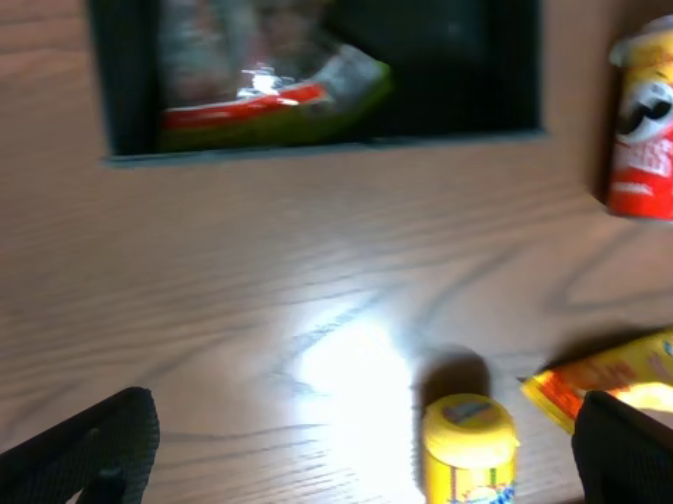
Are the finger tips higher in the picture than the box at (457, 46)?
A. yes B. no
B
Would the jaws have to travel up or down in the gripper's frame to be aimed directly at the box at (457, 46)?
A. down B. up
B
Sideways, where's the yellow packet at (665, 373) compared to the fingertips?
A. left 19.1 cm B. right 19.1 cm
B
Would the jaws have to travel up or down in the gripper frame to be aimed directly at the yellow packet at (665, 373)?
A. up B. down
B
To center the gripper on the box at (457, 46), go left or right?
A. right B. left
A
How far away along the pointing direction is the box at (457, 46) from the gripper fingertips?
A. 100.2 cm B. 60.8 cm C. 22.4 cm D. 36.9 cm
C
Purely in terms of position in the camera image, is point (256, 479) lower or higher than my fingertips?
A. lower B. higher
A
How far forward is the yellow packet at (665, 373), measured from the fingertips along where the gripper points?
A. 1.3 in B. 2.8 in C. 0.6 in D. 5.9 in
D
